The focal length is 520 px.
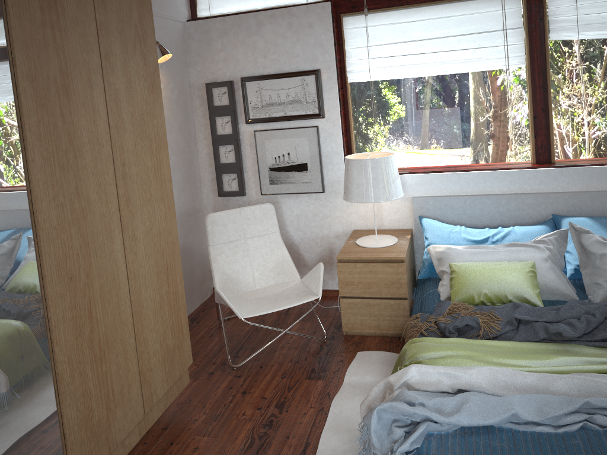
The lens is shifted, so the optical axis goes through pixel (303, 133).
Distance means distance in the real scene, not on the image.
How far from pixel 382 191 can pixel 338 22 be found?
4.43 feet

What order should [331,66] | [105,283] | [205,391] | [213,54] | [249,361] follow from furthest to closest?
[213,54] > [331,66] > [249,361] > [205,391] > [105,283]

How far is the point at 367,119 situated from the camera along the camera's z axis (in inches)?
152

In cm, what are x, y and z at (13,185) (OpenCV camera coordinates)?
(-94, 17, 168)

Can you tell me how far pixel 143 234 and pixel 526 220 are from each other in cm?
249

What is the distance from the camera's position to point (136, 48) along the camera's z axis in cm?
237

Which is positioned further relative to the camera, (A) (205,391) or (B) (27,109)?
(A) (205,391)

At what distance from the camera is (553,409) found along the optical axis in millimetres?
1836

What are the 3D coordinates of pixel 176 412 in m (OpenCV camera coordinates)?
(-0.65, 1.42, 2.64)

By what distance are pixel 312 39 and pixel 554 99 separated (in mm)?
1718

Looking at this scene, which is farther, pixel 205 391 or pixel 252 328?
pixel 252 328

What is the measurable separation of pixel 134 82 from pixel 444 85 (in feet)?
7.34

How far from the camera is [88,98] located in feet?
6.68

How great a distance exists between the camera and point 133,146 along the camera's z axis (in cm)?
230

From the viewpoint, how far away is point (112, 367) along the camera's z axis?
2.06 metres

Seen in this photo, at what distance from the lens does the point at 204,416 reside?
2579 mm

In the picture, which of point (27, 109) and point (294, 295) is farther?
point (294, 295)

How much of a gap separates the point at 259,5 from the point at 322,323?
7.74 ft

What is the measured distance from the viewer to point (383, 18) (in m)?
3.74

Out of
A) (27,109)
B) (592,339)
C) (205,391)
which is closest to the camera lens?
(27,109)

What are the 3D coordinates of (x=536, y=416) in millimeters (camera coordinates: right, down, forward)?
(822, 1001, 1828)

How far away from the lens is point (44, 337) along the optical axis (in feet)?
5.78

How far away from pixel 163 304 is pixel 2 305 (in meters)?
0.92
